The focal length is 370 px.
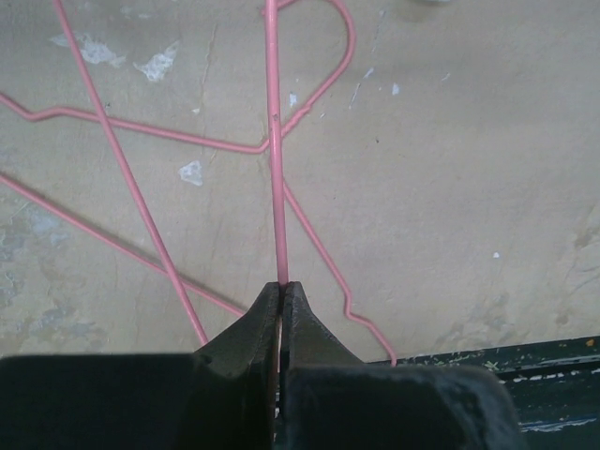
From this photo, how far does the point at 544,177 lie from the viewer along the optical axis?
0.947ft

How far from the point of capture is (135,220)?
260 millimetres

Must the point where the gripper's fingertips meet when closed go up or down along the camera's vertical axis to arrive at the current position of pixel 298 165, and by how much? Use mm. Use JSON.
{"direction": "up", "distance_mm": 70}

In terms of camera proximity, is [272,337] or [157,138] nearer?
[272,337]

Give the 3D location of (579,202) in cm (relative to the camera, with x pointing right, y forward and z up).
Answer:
(23.0, 30.1, 2.1)

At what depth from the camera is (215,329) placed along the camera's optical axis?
298 mm

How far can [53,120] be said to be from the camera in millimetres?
231

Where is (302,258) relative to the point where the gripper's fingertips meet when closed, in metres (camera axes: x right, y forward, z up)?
(0.006, 0.138, 0.001)

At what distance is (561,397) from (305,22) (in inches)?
16.83

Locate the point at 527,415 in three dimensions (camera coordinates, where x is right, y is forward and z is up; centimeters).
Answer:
(23.1, 37.4, -19.4)

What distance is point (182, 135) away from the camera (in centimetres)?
24.1

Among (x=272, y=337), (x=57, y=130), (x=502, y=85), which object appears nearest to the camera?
(x=272, y=337)

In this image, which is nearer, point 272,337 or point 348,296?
point 272,337

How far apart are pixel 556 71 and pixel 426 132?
10.4cm

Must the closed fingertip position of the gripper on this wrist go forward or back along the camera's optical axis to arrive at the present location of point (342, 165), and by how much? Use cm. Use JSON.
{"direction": "forward", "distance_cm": 11.7}

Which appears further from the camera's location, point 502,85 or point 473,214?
point 473,214

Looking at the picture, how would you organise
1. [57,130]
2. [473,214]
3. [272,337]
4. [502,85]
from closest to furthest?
1. [272,337]
2. [57,130]
3. [502,85]
4. [473,214]

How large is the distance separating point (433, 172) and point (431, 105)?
0.048 m

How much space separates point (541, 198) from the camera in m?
0.295

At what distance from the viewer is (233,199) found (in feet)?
0.863

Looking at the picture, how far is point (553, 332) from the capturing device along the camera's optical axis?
13.60 inches

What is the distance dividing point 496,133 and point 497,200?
53mm

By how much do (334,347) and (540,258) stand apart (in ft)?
1.002

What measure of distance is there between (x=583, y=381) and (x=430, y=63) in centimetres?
35.6

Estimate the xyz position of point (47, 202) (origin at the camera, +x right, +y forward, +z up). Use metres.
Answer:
(-0.177, 0.248, 0.018)

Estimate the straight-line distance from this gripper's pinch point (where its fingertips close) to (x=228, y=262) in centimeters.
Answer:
14.0

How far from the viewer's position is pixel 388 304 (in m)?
0.311
